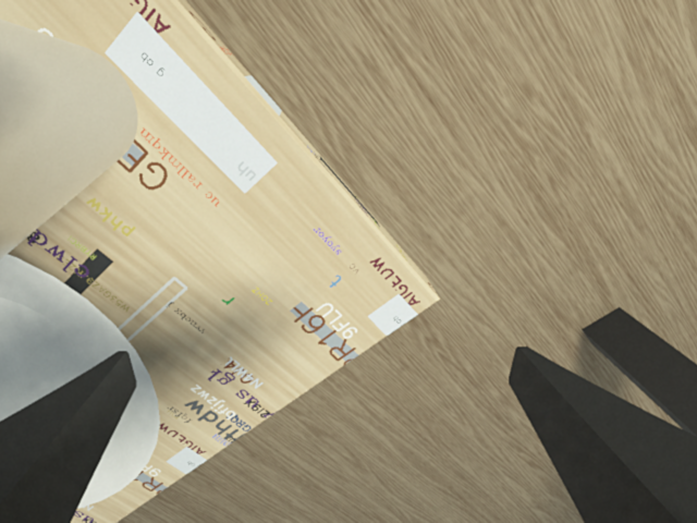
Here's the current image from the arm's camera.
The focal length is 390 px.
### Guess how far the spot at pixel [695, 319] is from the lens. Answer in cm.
Estimated at 131.7 centimeters.

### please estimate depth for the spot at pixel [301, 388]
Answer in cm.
It's about 23.8 centimeters away.

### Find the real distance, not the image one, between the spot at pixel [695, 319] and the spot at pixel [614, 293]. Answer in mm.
293 millimeters

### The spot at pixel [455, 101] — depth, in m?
I'd estimate 0.949 meters.

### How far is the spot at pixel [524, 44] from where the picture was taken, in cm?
The spot at pixel [524, 44] sits about 91.4 centimeters away.

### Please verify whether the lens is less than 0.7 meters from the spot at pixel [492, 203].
Nope

